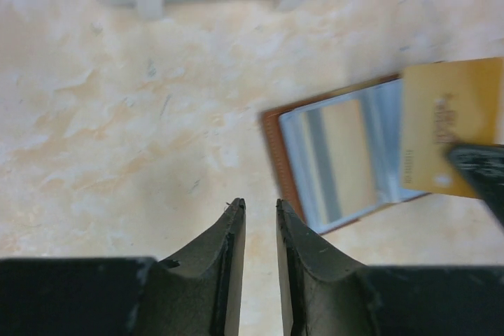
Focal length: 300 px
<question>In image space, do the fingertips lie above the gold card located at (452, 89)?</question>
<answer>no</answer>
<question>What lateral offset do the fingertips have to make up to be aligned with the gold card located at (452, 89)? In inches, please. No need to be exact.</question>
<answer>5 in right</answer>
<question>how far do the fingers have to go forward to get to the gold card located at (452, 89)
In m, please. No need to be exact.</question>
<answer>0.07 m</answer>
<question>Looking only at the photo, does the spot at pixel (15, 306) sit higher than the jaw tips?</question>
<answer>no</answer>
